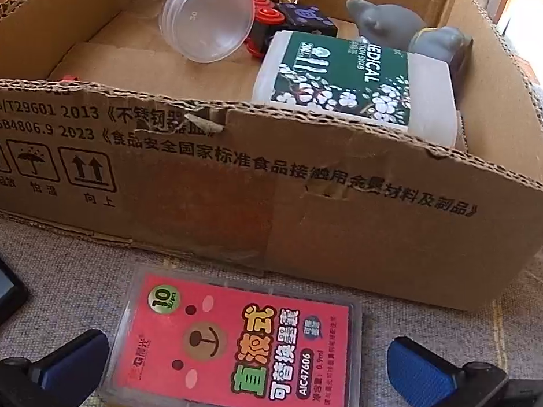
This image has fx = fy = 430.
**Question:** Longest visible extent of the red label @ <199, 343>?
**Answer:** That's around 3.3 in.

**Question:** Which one is deeper in the image, the red label @ <199, 343> or the grey toy @ <398, 27>?
**Answer:** The grey toy is more distant.

